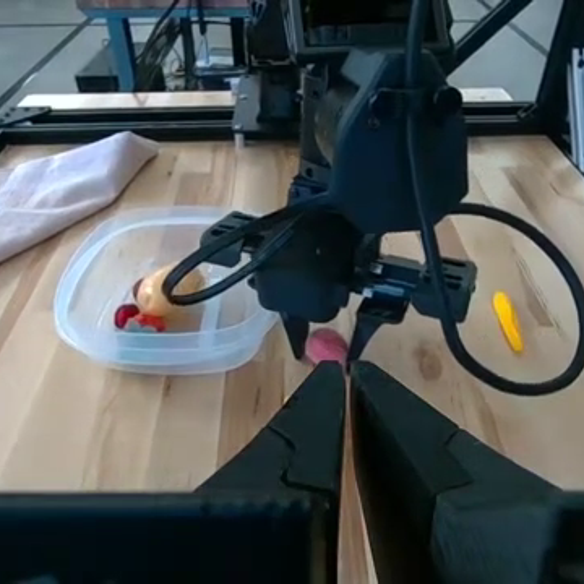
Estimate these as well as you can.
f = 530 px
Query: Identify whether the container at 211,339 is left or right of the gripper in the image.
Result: Left
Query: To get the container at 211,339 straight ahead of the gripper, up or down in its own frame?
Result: Down
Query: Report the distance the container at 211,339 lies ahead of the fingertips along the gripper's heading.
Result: About 25.3 cm
